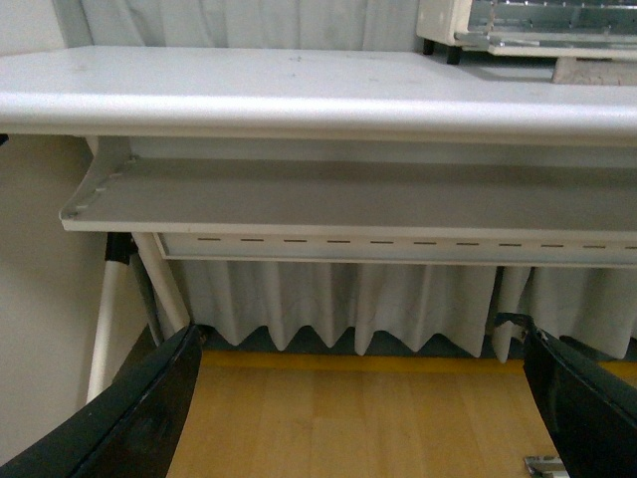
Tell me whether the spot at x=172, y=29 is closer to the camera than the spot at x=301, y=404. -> Yes.
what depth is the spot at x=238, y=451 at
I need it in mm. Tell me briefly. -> Estimated at 782 millimetres.
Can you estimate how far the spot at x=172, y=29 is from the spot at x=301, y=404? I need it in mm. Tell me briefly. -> Best guess: 773 millimetres.
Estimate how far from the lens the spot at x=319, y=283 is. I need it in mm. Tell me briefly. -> About 892 millimetres.
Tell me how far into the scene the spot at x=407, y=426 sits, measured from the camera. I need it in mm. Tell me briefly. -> Roughly 819 millimetres.
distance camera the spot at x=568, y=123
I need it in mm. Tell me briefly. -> Roughly 311 millimetres.
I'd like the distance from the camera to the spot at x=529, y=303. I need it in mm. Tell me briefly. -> Its depth is about 906 millimetres.
